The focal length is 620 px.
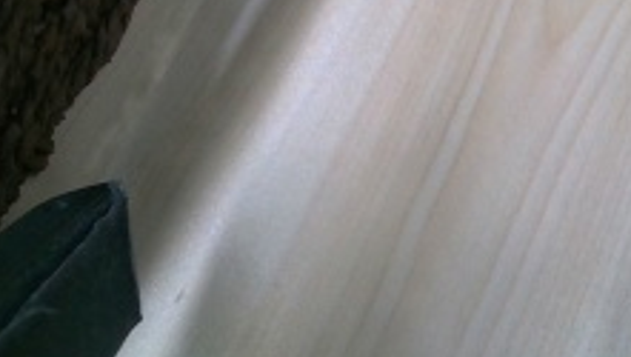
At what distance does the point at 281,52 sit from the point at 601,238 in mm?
91

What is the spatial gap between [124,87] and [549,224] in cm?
10.7

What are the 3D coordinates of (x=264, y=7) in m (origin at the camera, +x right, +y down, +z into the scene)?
(-0.012, -0.042, 0.154)

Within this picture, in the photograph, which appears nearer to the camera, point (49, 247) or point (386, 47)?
point (49, 247)

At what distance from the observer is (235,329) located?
140mm

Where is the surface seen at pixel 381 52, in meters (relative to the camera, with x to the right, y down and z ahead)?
(0.017, -0.031, 0.154)

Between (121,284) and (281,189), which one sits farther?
(281,189)

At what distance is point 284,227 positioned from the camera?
0.475 ft

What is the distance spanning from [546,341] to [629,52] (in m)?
0.078

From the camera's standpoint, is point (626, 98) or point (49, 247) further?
point (626, 98)

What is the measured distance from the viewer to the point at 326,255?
14.4 cm

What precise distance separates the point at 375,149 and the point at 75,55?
0.070m

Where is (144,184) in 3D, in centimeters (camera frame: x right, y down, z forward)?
(-3.9, 0.1, 14.4)

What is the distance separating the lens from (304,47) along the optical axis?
6.01 inches

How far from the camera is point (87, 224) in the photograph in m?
0.079

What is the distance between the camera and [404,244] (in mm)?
146

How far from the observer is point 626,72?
0.513ft

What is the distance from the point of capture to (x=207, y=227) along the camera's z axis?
5.65 inches

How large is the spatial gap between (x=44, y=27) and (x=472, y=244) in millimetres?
103

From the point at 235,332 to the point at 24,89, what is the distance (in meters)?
0.067

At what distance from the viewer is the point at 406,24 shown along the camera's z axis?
156 mm
